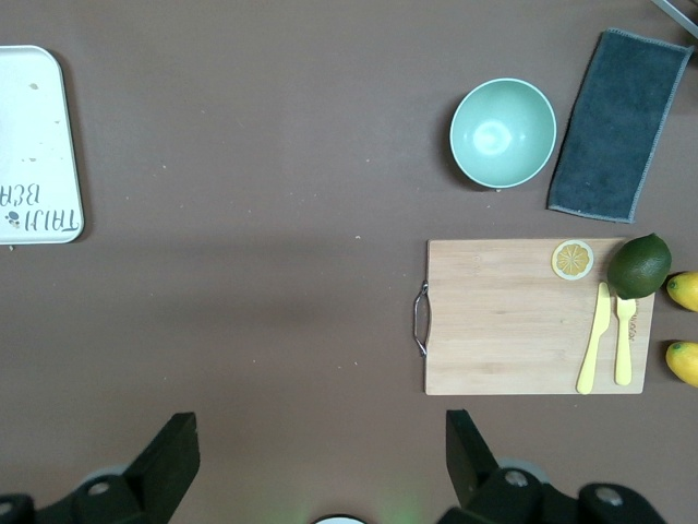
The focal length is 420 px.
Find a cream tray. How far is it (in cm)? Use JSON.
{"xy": [33, 143], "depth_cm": 59.2}
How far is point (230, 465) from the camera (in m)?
0.681
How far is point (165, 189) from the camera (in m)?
0.602
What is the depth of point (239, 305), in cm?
63.1
